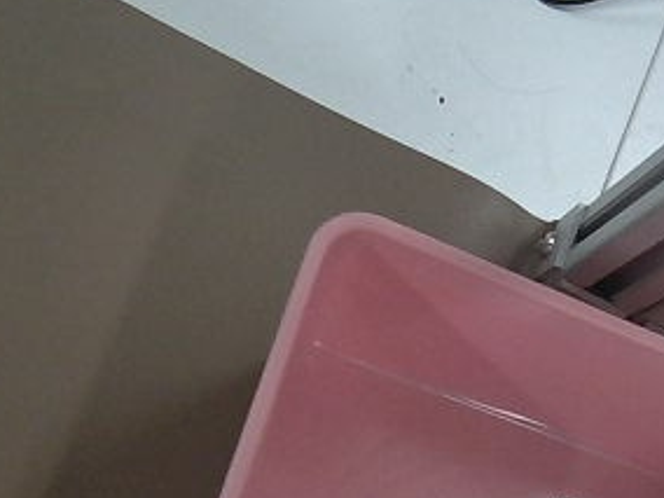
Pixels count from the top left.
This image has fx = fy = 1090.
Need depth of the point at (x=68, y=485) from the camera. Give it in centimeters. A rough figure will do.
35 cm

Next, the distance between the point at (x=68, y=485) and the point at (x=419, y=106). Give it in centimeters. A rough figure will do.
26 cm

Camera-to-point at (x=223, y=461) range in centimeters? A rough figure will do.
36 cm

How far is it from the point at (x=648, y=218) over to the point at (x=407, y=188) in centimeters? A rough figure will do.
11 cm

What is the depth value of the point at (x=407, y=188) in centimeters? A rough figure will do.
40 cm

